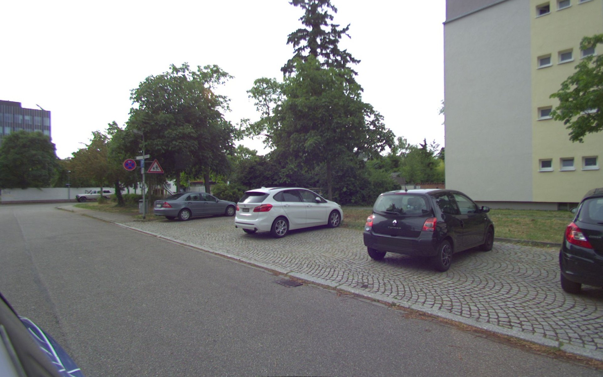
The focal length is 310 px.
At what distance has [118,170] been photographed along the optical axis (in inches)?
939

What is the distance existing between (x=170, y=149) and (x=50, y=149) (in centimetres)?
4141

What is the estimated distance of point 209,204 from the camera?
16.5 meters

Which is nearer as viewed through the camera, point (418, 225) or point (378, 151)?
point (418, 225)

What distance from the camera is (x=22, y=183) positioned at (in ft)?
147

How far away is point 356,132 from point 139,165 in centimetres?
1332

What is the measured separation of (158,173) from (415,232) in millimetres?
15111

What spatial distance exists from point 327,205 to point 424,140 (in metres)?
51.9

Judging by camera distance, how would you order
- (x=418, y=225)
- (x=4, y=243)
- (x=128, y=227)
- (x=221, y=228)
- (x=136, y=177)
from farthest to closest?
(x=136, y=177) > (x=128, y=227) > (x=221, y=228) > (x=4, y=243) > (x=418, y=225)

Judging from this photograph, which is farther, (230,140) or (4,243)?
(230,140)

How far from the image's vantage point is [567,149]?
16235 mm

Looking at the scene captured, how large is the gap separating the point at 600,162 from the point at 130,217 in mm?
25507

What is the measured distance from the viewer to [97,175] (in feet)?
94.2

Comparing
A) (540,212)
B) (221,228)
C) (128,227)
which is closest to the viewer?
(221,228)

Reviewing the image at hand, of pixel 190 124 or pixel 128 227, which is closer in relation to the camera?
pixel 128 227

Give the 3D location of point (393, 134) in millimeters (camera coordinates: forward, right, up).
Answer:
(14488, 4498, 2373)

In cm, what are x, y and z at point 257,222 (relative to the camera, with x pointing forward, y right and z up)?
(947, -119, -103)

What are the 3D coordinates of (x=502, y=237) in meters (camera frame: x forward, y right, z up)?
(8.13, 5.34, -1.26)

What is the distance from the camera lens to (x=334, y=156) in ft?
44.9

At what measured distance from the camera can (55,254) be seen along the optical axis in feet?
24.8

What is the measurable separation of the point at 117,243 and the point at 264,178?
19.5m

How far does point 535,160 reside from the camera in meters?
17.3

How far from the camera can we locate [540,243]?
24.8 ft
